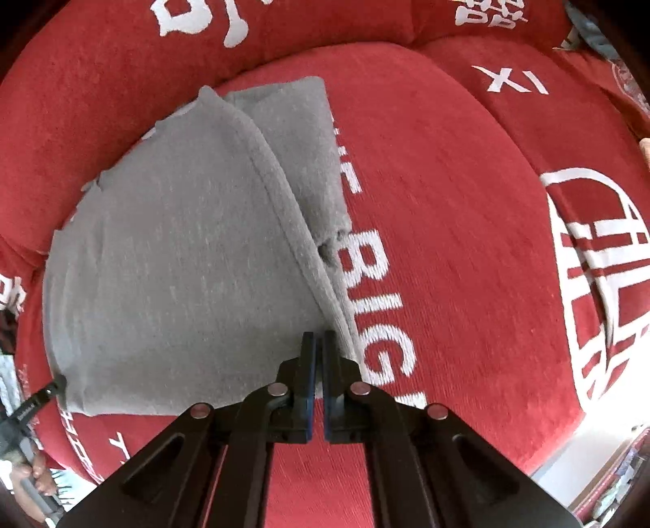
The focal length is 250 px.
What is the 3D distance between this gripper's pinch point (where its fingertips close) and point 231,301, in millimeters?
54

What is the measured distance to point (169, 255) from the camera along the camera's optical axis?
0.489ft

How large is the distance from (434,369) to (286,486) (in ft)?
0.424

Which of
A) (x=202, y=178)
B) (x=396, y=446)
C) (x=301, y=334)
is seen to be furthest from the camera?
(x=202, y=178)

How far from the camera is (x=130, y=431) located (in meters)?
0.145

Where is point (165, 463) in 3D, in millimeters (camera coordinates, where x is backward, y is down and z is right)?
(-46, 53, -43)

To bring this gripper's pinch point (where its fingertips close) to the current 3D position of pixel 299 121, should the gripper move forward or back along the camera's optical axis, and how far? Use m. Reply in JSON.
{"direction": "forward", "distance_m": 0.028}

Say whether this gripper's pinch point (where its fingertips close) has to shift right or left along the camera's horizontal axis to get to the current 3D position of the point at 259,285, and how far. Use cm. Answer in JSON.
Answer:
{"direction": "left", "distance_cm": 3.3}

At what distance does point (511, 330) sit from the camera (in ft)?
0.392

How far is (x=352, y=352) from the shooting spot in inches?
4.86

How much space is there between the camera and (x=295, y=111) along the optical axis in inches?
6.30

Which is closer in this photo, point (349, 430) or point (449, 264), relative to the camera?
point (349, 430)

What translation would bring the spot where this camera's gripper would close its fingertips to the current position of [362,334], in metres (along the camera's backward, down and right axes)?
(-0.005, -0.004, 0.023)

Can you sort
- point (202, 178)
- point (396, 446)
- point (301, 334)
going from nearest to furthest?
1. point (396, 446)
2. point (301, 334)
3. point (202, 178)

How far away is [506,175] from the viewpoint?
14.1 cm

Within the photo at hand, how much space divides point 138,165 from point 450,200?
0.949 ft

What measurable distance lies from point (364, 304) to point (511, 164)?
0.170 meters

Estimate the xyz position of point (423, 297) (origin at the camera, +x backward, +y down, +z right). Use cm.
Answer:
(-13.2, 1.2, 5.9)

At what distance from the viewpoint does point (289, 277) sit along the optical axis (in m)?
0.130

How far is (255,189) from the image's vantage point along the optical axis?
5.62 inches

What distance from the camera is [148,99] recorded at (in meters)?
0.173

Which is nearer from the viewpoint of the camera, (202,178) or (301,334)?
(301,334)

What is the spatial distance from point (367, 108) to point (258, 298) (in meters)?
0.168

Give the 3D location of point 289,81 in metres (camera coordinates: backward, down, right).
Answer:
(-0.190, -0.192, -0.029)

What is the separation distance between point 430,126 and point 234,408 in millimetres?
216

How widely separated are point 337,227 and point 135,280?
0.495 ft

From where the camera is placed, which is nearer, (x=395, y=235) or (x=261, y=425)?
(x=261, y=425)
